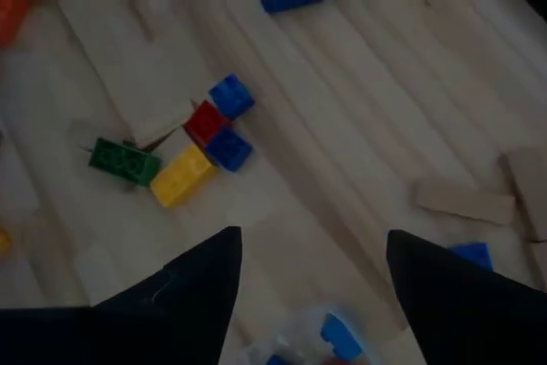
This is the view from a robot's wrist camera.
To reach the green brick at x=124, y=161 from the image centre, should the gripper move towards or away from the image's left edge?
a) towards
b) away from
a) towards

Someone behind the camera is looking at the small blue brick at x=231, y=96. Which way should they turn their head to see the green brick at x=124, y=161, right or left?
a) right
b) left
b) left

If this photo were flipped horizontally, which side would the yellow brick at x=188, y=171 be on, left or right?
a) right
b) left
a) right

